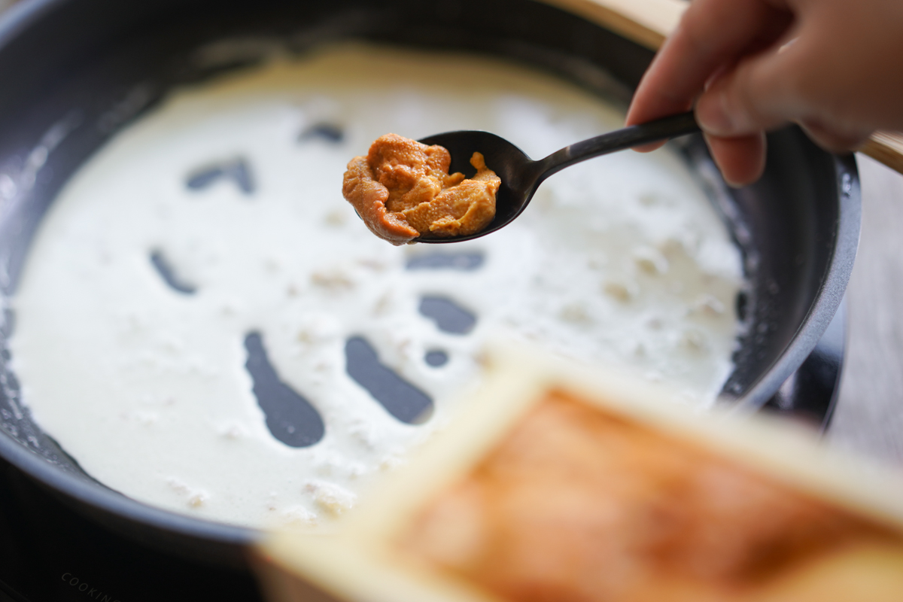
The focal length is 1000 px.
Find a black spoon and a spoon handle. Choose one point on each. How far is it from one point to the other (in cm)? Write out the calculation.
Black spoon: pixel (541, 170), depth ≈ 28.2 cm
Spoon handle: pixel (618, 141), depth ≈ 27.0 cm
Difference in the image plane ≈ 2.1 cm
Depth difference = 28.2 - 27.0 = 1.2 cm
Straight-line distance = √(difference in the image plane² + depth difference²) = √(2.1² + 1.2²) = 2.4 cm
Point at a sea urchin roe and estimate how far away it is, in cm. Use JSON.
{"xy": [418, 191], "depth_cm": 28.3}
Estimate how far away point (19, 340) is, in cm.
33.0
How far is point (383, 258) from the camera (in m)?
0.357
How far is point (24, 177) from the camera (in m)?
0.377
